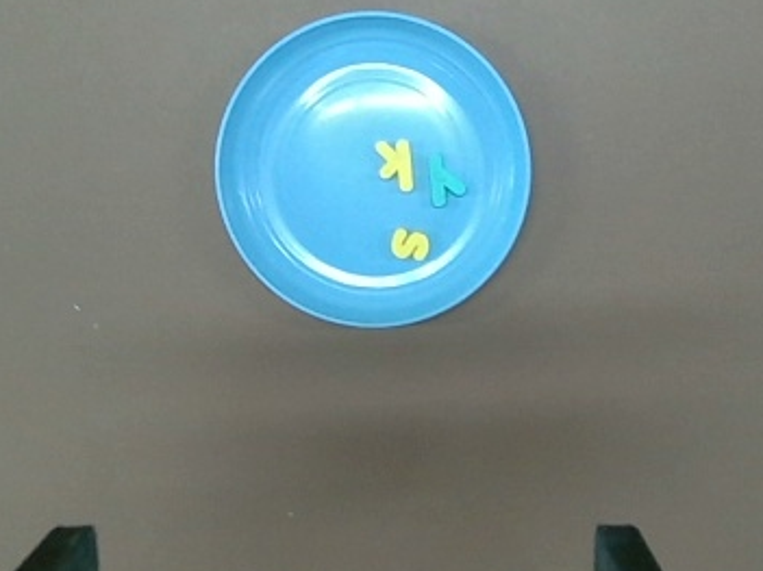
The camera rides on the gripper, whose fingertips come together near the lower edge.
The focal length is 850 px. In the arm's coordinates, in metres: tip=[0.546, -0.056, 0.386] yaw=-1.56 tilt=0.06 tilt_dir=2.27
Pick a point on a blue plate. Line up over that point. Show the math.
Blue plate: at (374, 150)
Where the gripper would land: (415, 247)
Offset right in the picture ≈ -0.024 m
Offset up in the picture ≈ 0.062 m
Picture right, in the arm's axes = (cos(yaw), sin(yaw)) = (cos(-1.56), sin(-1.56)) = (0.011, -1.000)
Picture up, in the arm's axes = (-sin(yaw), cos(yaw)) = (1.000, 0.011)
Move = offset right * picture right + offset up * picture up = -0.024 * (0.011, -1.000) + 0.062 * (1.000, 0.011) = (0.062, 0.025) m
Target = tip + move = (0.546, -0.056) + (0.062, 0.025) = (0.608, -0.031) m
Distance to move = sqrt(0.062^2 + 0.025^2) = 0.067 m
Already lined up (within 0.02 m)? 0.067 >= 0.02, so no
